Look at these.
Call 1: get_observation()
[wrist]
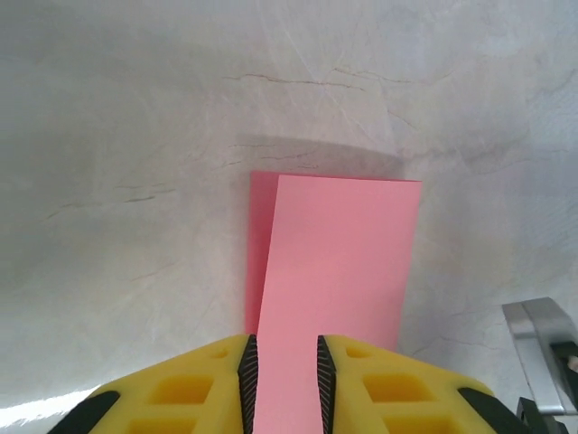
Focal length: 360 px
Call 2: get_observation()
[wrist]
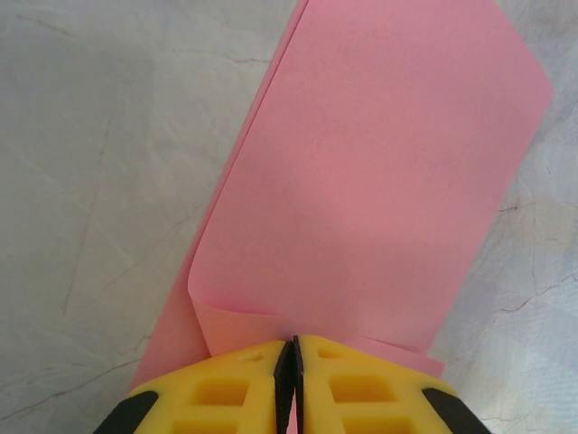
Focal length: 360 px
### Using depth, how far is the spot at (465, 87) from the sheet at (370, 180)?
Around 4.2 cm, point to point.

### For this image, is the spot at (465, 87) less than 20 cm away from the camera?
Yes

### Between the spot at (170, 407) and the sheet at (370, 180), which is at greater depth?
Probably the sheet at (370, 180).

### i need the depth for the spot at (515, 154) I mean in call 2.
Looks like 12.4 cm.

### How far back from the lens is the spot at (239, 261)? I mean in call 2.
7.7 cm from the camera.

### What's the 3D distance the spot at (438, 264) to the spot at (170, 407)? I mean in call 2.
9.2 cm

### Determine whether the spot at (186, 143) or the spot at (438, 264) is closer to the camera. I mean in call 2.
It looks like the spot at (186, 143) is nearer.

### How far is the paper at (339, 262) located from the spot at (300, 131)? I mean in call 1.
Best guess: 6.3 cm.

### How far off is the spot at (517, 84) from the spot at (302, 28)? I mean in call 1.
19.3 cm or so.

